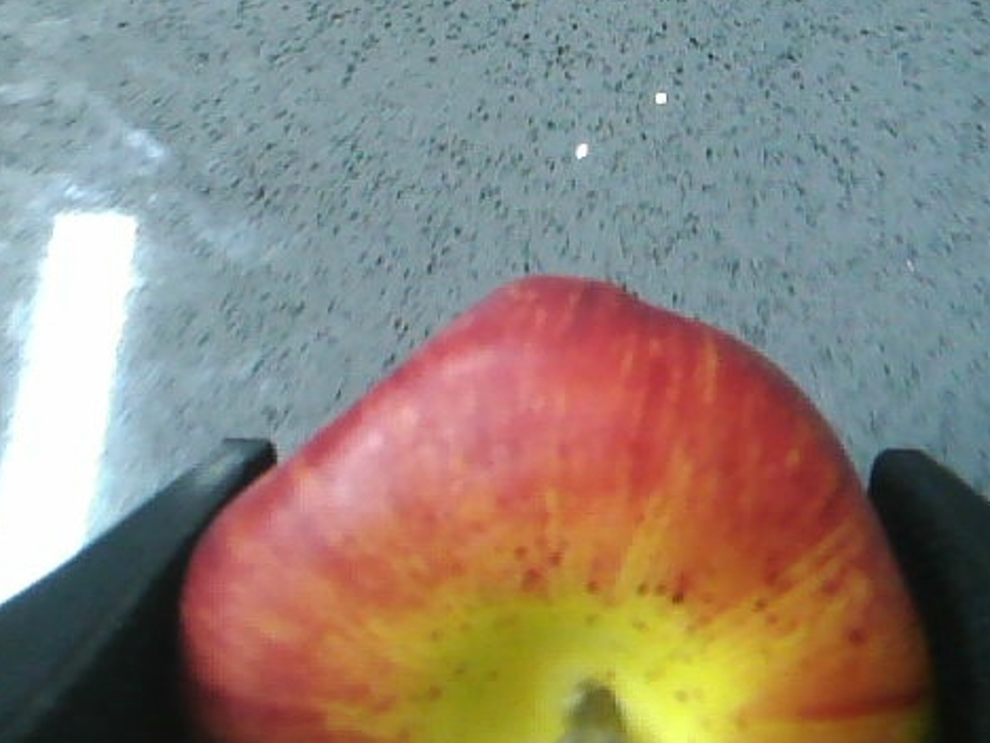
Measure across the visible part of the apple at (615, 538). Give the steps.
Actual size ~ 5.9 cm
Opposite edges: (204, 538), (883, 538)
Apparent size = 883 - 204 = 679 px
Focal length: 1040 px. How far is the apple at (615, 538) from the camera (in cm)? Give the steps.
Distance = focal length * actual size / apparent size = 1040 * 5.9 / 679 = 9.0 cm
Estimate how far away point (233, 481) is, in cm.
9.9
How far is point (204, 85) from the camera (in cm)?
32.4
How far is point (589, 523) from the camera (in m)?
0.082
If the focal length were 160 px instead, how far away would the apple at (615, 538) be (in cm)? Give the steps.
Distance = focal length * actual size / apparent size = 160 * 5.9 / 679 = 1.4 cm
